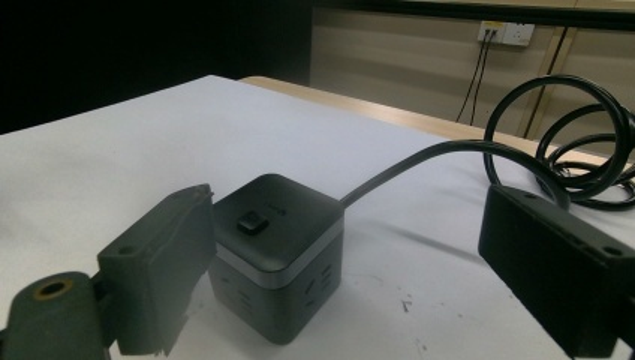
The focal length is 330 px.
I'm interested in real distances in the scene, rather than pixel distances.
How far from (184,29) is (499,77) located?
1.099 meters

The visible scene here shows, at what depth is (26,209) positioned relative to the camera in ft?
0.853

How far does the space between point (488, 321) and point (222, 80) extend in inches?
19.94

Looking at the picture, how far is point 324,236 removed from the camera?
6.14 inches

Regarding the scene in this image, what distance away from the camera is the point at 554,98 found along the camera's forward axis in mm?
1153

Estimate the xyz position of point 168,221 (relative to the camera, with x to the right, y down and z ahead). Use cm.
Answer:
(-2.9, 0.8, 6.4)

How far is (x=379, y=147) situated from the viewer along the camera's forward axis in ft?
1.110

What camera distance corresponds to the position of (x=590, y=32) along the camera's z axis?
1.029 metres

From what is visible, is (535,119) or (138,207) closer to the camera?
(138,207)

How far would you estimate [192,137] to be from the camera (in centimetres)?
36.7

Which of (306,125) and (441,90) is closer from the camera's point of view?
(306,125)

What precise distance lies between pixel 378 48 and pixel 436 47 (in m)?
0.252

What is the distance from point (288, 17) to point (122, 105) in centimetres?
83.6

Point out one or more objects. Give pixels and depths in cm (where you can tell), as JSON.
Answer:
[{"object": "cube", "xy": [277, 248], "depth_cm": 14.4}, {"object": "wall socket", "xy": [506, 30], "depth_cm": 113.0}, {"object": "cable", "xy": [447, 147]}]

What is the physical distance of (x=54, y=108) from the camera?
2.041 feet

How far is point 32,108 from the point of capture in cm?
59.5

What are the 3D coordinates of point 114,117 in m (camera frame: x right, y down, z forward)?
(-0.261, -0.080, 0.417)

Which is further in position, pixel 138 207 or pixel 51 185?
pixel 51 185
